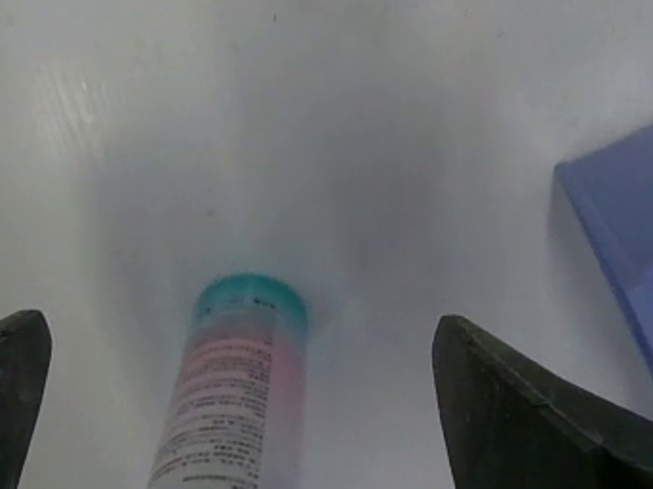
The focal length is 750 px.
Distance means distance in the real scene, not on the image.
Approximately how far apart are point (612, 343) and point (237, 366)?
15.0 centimetres

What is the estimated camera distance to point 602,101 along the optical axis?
247mm

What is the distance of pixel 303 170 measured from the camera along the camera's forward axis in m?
0.260

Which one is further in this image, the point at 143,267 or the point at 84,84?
the point at 143,267

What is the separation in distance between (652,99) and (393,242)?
96 millimetres

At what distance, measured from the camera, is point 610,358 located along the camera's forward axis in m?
0.299

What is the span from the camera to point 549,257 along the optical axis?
0.277m

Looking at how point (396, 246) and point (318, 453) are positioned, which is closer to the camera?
point (396, 246)

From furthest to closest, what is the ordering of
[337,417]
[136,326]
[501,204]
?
1. [337,417]
2. [136,326]
3. [501,204]

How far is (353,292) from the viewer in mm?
285

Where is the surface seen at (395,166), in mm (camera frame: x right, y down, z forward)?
(23, -27, 259)

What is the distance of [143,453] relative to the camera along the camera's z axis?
12.98 inches

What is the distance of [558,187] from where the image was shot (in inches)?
10.35

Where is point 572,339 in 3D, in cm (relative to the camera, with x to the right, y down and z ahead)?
(9.4, 3.6, 29.5)

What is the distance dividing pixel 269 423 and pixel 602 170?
5.16 inches

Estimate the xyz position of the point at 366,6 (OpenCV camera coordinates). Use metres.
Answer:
(0.012, -0.074, 0.232)

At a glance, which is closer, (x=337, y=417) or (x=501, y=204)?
(x=501, y=204)

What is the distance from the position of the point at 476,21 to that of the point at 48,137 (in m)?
0.149

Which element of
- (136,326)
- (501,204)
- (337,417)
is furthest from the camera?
(337,417)

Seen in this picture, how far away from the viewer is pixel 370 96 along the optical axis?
247mm

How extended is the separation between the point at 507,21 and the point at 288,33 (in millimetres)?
68

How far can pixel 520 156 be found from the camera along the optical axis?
257 millimetres

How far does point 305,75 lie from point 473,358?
0.468ft
